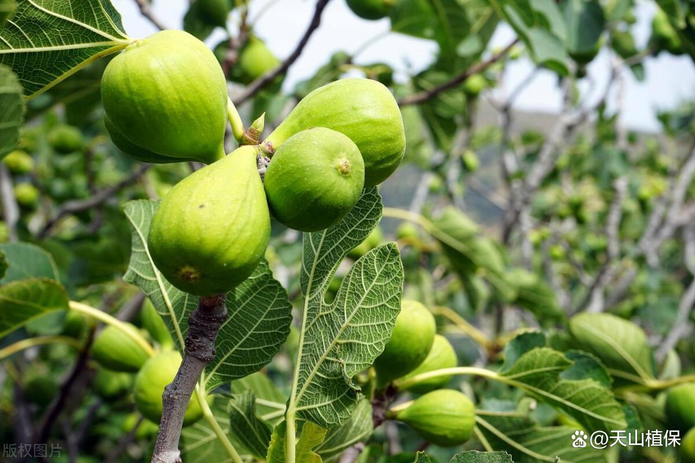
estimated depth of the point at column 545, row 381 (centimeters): 43
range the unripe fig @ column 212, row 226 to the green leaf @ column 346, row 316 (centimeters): 8
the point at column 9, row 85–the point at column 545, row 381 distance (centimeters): 27
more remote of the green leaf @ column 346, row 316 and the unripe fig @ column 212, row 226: green leaf
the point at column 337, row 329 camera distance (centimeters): 35
